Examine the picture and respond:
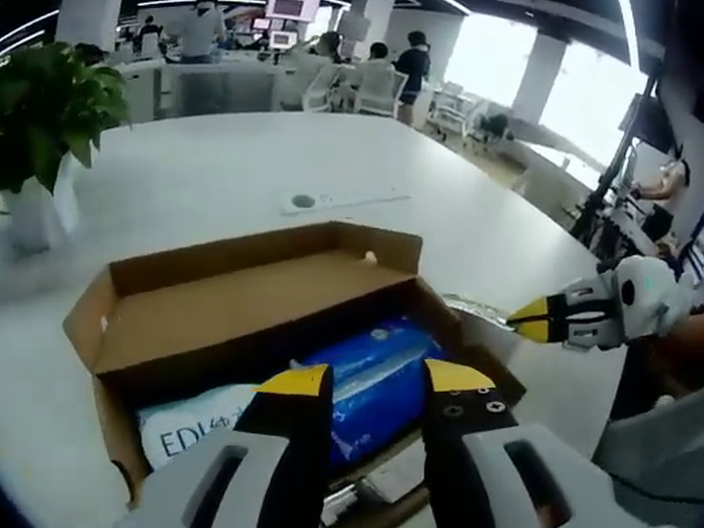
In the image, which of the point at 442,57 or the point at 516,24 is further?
the point at 442,57

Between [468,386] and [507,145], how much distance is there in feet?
16.167

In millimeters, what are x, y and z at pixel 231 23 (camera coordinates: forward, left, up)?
(4038, 2678, 4952)

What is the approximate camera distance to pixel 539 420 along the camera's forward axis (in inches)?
9.97

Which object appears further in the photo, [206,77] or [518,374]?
[206,77]

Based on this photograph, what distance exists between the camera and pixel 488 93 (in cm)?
407.6

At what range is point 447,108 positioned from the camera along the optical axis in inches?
142.14

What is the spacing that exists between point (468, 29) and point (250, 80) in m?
5.550

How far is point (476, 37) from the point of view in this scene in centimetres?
378.4

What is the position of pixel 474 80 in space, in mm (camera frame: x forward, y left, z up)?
(4169, -2261, 3389)

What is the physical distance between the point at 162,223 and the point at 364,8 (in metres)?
6.542

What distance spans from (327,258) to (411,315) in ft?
0.431

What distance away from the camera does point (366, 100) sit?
2.747 metres

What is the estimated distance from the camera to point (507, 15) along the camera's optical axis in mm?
3103

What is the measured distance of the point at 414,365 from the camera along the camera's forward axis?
22.7 cm

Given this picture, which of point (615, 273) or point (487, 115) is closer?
point (615, 273)

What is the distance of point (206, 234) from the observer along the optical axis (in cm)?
37.5

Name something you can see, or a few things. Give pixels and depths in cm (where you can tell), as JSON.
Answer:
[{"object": "leafy plant", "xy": [26, 108]}, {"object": "big white table", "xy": [234, 172], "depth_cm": 51.7}]
